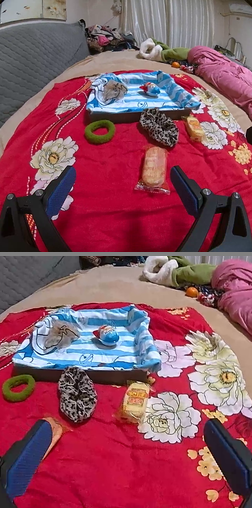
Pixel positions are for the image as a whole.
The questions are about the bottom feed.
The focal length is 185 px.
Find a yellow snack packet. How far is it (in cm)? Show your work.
Position in the image: (133, 402)
Edge pixels: (123, 399), (146, 405)
Apparent span = sqrt((146 - 123)^2 + (405 - 399)^2) = 24 px
Real span ≈ 4.0 cm
Distance from the camera = focal length * real span / apparent span = 185 * 4.0 / 24 = 30.8 cm
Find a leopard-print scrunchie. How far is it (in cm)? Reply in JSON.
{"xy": [77, 394], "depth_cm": 31.1}
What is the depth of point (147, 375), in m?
0.39
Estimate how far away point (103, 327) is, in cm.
45.1
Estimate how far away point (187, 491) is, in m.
0.19
